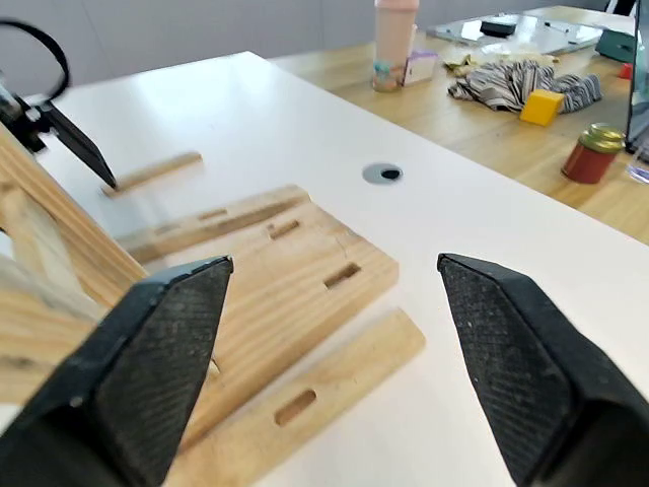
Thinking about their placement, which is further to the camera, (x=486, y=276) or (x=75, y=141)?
(x=75, y=141)

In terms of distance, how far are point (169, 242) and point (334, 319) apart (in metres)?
0.204

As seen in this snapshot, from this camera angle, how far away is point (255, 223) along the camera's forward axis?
360mm

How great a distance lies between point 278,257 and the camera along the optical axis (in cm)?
29.2

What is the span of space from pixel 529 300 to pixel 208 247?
0.319m

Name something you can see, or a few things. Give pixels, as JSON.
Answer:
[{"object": "short wooden stick", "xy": [153, 172]}]

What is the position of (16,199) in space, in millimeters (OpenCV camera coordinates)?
(-144, -26, 140)

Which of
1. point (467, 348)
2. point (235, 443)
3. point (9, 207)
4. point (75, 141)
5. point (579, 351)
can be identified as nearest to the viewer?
point (579, 351)

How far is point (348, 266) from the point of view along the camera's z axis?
283mm

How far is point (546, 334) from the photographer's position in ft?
0.186

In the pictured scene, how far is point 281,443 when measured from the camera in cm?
19.4

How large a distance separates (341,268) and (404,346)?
0.286ft

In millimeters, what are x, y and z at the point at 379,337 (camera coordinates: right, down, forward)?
(38, 61, 232)

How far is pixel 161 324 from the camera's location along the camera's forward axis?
0.210ft

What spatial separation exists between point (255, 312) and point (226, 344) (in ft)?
0.104

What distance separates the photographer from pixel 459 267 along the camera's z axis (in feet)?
0.288

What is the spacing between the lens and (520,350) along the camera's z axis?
2.38 inches

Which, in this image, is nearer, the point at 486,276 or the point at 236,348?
the point at 486,276
